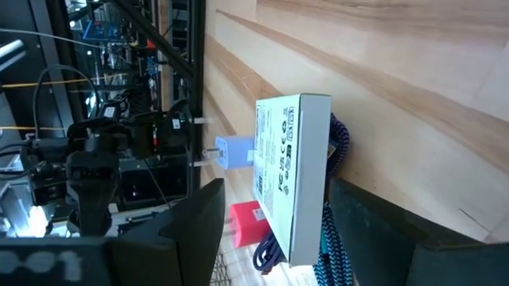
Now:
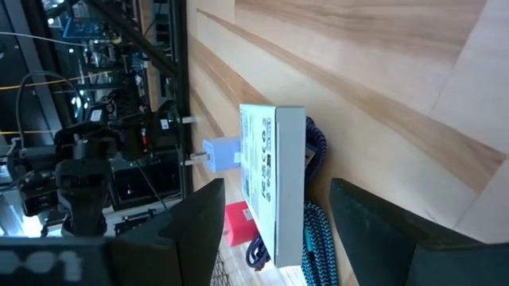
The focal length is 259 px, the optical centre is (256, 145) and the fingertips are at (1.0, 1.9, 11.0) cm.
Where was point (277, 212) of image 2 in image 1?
[296, 205]
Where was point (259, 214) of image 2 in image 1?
[273, 210]
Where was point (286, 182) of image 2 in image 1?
[307, 173]
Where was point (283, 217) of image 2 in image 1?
[300, 211]
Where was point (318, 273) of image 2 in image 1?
[332, 277]
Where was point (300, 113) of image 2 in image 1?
[325, 101]
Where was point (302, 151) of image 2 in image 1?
[325, 141]
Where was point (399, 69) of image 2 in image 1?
[436, 55]
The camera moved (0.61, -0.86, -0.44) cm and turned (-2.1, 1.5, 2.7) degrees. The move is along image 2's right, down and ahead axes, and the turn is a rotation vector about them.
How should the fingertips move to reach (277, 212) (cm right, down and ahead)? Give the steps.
Match in image 1: (296, 205)
Lens distortion: small
With the camera's turn undone = (296, 205) rotated by (2.1, -1.5, -2.7) degrees = (291, 193)
Disparity in y = 193 - 212 = -19 px
Pixels from centre = 193 - 145 = 48 px
Depth = (focal length * move down - pixels from centre * move ahead) / disparity = (259 * (-0.86) - 48 * (-0.44)) / (-19) = (-222.74 - (-21.12)) / (-19) = -201.62 / (-19) = 10.6 cm
Right of the camera = (x - centre x) * depth / focal length = (277 - 256) * 10.6 / 259 = 0.9 cm
Down from the camera = (y - centre y) * depth / focal length = (212 - 145) * 10.6 / 259 = 2.7 cm
From the fingertips = (right, down, depth) - fingertips = (0.9, 2.7, 10.6) - (1.0, 1.9, 11.0) = (-0.1, 0.8, -0.4) cm
Between the fingers? yes
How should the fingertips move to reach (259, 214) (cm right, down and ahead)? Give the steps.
Match in image 1: (273, 210)
Lens distortion: small
With the camera's turn undone = (273, 210) rotated by (2.1, -1.5, -2.7) degrees = (269, 199)
Disparity in y = 199 - 214 = -15 px
Pixels from centre = 199 - 145 = 54 px
Depth = (focal length * move down - pixels from centre * move ahead) / disparity = (259 * (-0.86) - 54 * (-0.44)) / (-15) = (-222.74 - (-23.76)) / (-15) = -198.98 / (-15) = 13.3 cm
Right of the camera = (x - centre x) * depth / focal length = (259 - 256) * 13.3 / 259 = 0.2 cm
Down from the camera = (y - centre y) * depth / focal length = (214 - 145) * 13.3 / 259 = 3.5 cm
From the fingertips = (right, down, depth) - fingertips = (0.2, 3.5, 13.3) - (1.0, 1.9, 11.0) = (-0.8, 1.6, 2.3) cm
Between the fingers? no
